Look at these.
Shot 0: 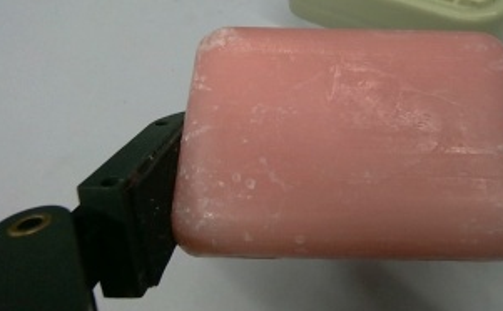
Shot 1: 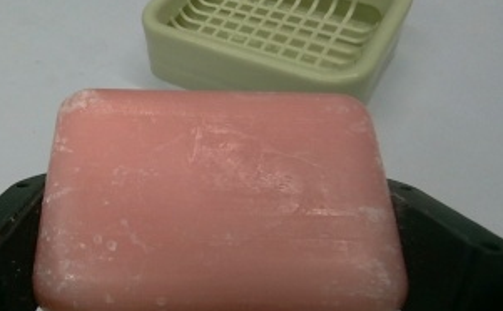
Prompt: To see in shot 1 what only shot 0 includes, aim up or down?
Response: down

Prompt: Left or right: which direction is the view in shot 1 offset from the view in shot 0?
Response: right

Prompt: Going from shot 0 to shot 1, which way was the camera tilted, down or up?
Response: up

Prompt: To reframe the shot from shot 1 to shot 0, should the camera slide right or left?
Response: left

